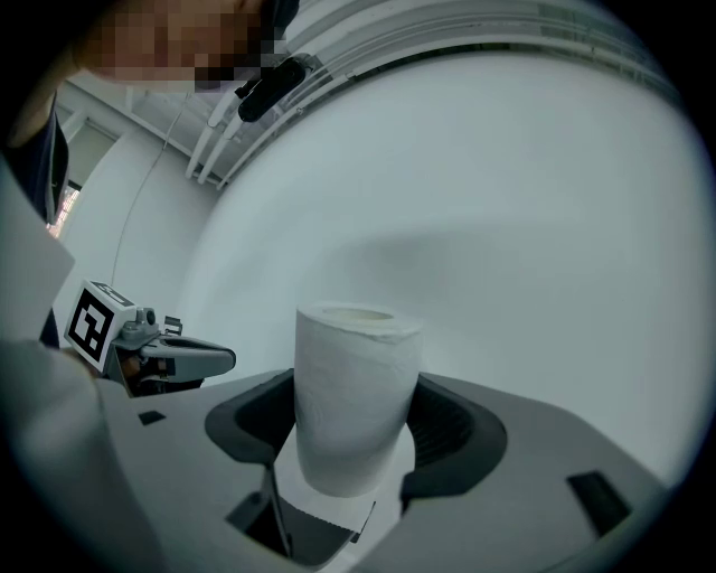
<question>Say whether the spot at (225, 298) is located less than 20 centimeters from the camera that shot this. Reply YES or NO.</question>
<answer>NO</answer>
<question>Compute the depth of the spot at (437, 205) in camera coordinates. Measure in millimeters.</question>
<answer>From the viewpoint of this photo, the spot at (437, 205) is 165 millimeters away.</answer>
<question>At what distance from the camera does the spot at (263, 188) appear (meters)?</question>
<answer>In camera coordinates, the spot at (263, 188) has a depth of 0.512 meters.</answer>
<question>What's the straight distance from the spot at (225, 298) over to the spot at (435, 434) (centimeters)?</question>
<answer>The direct distance between the spot at (225, 298) and the spot at (435, 434) works out to 48.9 centimeters.</answer>
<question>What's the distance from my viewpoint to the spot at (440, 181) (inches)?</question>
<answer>In camera coordinates, the spot at (440, 181) has a depth of 6.8 inches.</answer>
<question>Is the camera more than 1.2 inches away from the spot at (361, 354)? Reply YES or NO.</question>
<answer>YES</answer>
